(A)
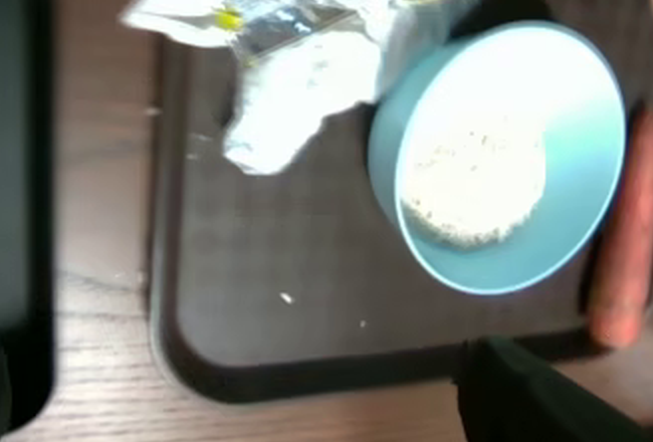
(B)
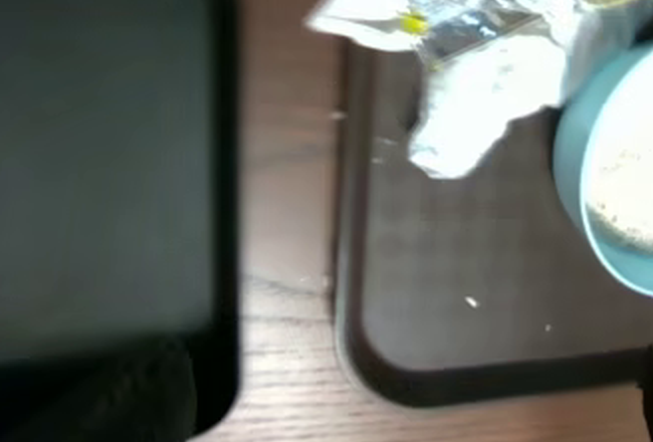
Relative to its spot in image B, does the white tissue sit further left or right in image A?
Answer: left
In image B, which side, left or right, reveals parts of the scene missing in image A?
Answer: left
